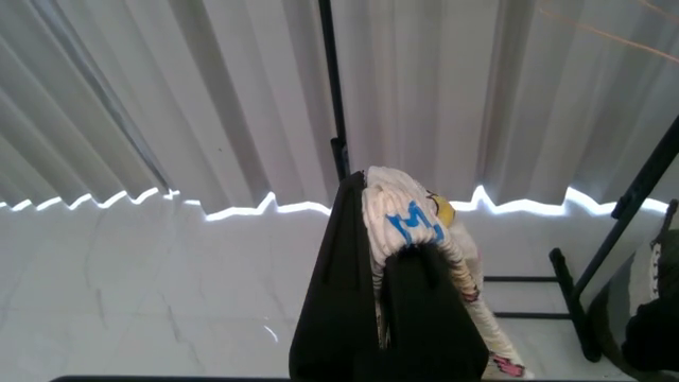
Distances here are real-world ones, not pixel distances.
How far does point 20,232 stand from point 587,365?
8.363 feet

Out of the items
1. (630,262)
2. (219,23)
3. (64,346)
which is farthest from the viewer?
(64,346)

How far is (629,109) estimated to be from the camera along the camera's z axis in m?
1.14

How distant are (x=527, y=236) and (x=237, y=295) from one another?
3.901 ft

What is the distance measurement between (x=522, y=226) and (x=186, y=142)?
1.45 meters

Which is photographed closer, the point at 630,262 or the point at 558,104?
the point at 630,262

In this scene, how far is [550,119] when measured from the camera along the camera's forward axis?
3.930 ft

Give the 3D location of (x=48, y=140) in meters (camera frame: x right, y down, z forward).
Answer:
(-1.349, -0.255, 1.595)

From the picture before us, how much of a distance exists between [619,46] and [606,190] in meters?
0.61

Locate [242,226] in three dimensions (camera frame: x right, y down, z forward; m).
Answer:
(-0.434, 0.149, 1.599)

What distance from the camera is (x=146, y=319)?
4.441 feet

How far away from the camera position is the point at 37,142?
1.60 meters

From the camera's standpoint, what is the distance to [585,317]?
3.634 ft

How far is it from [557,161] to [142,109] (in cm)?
162.7

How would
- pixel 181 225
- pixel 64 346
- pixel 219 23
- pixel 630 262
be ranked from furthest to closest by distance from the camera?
pixel 181 225, pixel 64 346, pixel 219 23, pixel 630 262

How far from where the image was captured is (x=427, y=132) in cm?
130.4

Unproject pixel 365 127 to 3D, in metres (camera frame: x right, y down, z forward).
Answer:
(0.114, -0.256, 1.327)

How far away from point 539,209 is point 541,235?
0.13 metres

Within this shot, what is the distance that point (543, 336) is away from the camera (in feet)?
3.66

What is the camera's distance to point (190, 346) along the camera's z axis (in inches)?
49.59

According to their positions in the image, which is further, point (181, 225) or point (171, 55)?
point (181, 225)

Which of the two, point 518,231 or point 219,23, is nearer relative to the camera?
point 219,23

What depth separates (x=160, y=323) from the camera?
52.68 inches
